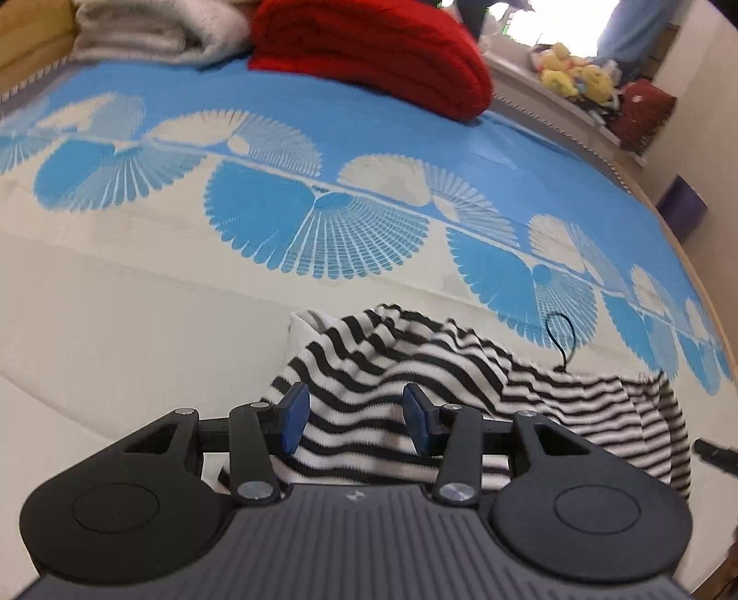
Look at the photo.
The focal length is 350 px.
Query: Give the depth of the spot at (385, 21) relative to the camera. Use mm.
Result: 512 mm.
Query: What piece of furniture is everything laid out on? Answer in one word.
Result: Bed
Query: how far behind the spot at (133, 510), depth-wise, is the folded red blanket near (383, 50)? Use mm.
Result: 532 mm.
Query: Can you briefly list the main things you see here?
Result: Striped garment, folded bedding, patterned sheet, plush toys, black gripper
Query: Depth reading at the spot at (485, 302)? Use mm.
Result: 375 mm.
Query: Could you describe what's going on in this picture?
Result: A black gripper is held over a black-and-white striped garment spread on a bed with a blue and white fan-patterned cover. Folded red and pale bedding sits at the far end, and yellow plush toys rest on a ledge by a bright window. Part of another dark gripper shows at the right edge.
